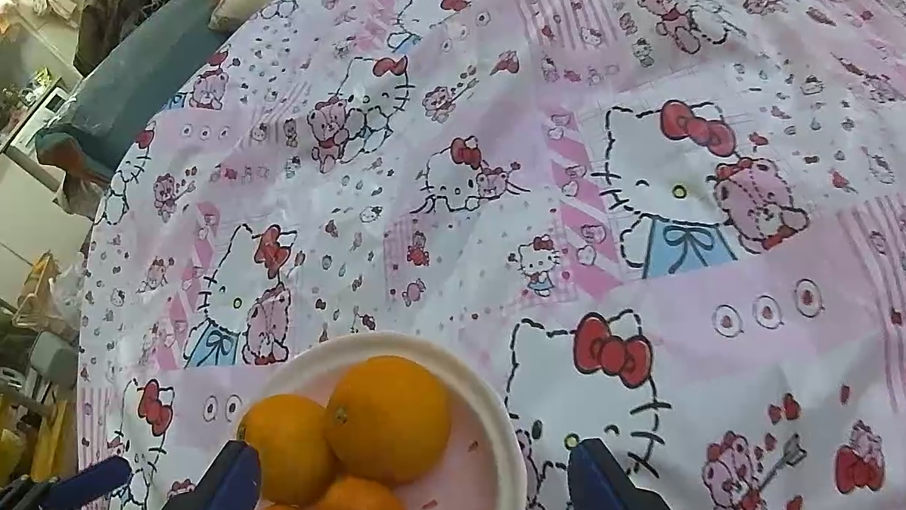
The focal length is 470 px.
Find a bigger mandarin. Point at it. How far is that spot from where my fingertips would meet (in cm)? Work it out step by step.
Where the fingertips would meet: pixel (417, 452), depth ≈ 12.9 cm
Bigger mandarin: pixel (388, 408), depth ≈ 21.0 cm
Ahead = object depth - fingertip depth = 21.0 - 12.9 = 8.1 cm
Right of the fingertips ≈ -1.3 cm
Down from the fingertips ≈ 0.2 cm
Total distance = sqrt(ahead^2 + right^2 + down^2) = sqrt(8.1^2 + (-1.3)^2 + 0.2^2) = 8.2 cm
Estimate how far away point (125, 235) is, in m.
0.431
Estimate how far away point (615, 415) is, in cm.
18.9
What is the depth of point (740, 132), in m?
0.210
